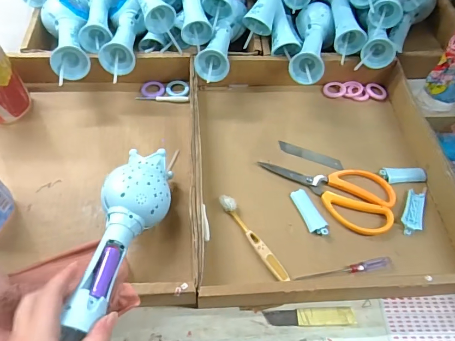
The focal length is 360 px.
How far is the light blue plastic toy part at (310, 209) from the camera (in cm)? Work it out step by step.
Edges: (297, 189), (323, 235)
Physical span across the line of sight ≈ 7.0 cm
Span in the image = √((323 - 297)² + (235 - 189)²) = 53 px
Depth = focal length × physical span / span in the image = 360 × 7.0 / 53 = 47.5 cm
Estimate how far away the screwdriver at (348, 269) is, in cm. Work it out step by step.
Edges: (294, 280), (390, 259)
Physical span across the line of sight ≈ 12.0 cm
Span in the image = √((390 - 294)² + (280 - 259)²) = 98 px
Depth = focal length × physical span / span in the image = 360 × 12.0 / 98 = 44.1 cm
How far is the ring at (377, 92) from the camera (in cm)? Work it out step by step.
Edges: (364, 88), (387, 96)
Physical span across the line of sight ≈ 4.1 cm
Span in the image = √((387 - 364)² + (96 - 88)²) = 24 px
Depth = focal length × physical span / span in the image = 360 × 4.1 / 24 = 61.5 cm
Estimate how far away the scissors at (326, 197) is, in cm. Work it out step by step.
Edges: (261, 161), (365, 235)
Physical span across the line of sight ≈ 17.8 cm
Span in the image = √((365 - 261)² + (235 - 161)²) = 128 px
Depth = focal length × physical span / span in the image = 360 × 17.8 / 128 = 50.1 cm
